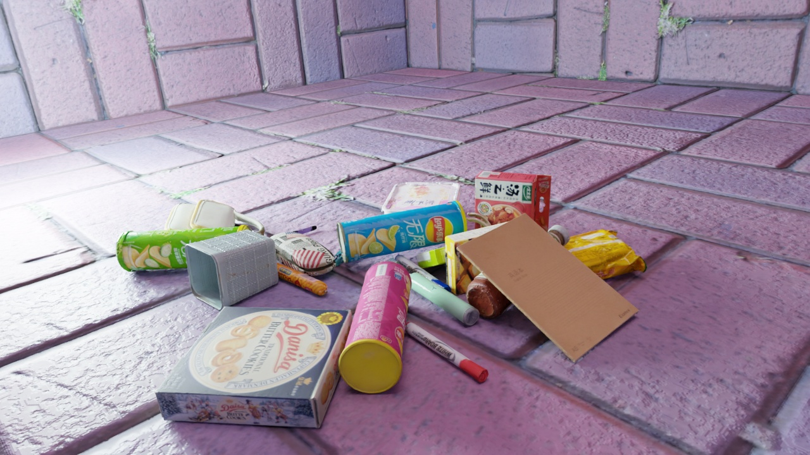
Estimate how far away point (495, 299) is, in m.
0.811
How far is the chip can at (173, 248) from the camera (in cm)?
99.3
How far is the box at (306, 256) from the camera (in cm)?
98.6
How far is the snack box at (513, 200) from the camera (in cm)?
103.5
